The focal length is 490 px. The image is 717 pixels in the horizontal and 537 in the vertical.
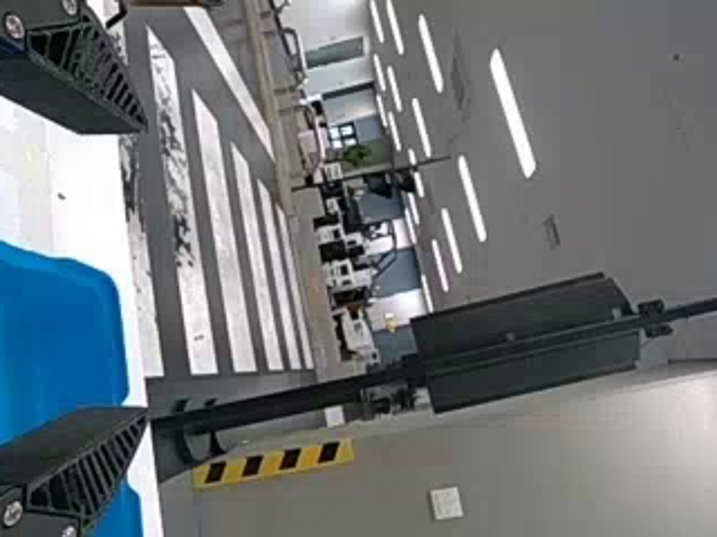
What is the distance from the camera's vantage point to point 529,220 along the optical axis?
4.885 metres

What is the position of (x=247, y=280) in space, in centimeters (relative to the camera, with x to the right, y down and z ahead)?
(-95.2, 10.4, 410.3)

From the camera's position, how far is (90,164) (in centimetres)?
60.3

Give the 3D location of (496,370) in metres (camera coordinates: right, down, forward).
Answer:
(0.458, 0.342, 1.669)

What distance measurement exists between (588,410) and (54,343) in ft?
7.577

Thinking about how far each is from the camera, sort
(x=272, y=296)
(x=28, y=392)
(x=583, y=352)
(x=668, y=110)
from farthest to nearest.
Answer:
1. (x=272, y=296)
2. (x=668, y=110)
3. (x=583, y=352)
4. (x=28, y=392)

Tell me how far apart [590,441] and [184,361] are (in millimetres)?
1992

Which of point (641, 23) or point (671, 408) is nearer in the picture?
point (671, 408)

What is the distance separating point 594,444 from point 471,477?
0.561m

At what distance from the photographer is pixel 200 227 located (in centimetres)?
322.0

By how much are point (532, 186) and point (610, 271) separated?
4.450 ft

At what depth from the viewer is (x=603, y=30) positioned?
299.0 cm

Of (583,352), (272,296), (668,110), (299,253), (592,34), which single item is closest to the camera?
(583,352)

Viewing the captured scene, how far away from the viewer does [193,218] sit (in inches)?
122.91

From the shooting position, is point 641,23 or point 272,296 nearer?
point 641,23

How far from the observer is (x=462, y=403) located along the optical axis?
67.28 inches

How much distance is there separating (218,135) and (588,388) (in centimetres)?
340.5

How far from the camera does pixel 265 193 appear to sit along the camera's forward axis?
5820 mm

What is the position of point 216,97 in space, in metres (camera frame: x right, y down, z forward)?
(-1.323, -1.592, 4.414)

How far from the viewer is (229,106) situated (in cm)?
488.6

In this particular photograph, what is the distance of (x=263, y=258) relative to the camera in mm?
4861

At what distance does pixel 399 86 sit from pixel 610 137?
14.277 feet

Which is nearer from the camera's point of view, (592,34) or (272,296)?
(592,34)
